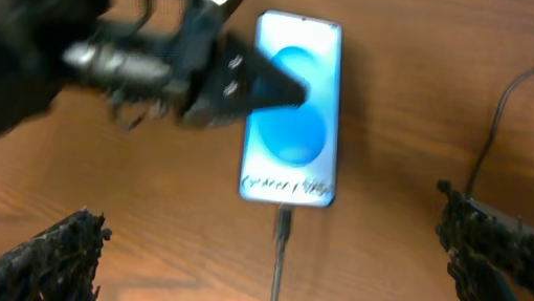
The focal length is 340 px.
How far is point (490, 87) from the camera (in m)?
0.38
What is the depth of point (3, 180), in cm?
42.0
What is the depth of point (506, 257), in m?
0.07
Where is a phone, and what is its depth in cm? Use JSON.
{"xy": [289, 157], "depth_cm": 24.9}
